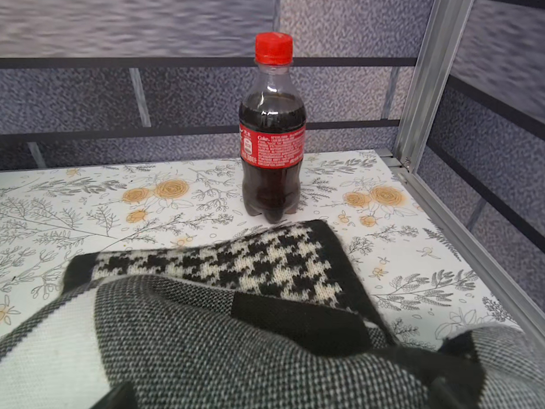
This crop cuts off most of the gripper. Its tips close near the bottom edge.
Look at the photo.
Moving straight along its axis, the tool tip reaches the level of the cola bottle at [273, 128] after 21cm.
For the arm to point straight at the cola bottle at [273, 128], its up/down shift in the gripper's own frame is 4cm up.
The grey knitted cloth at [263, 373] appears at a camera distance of 11cm.
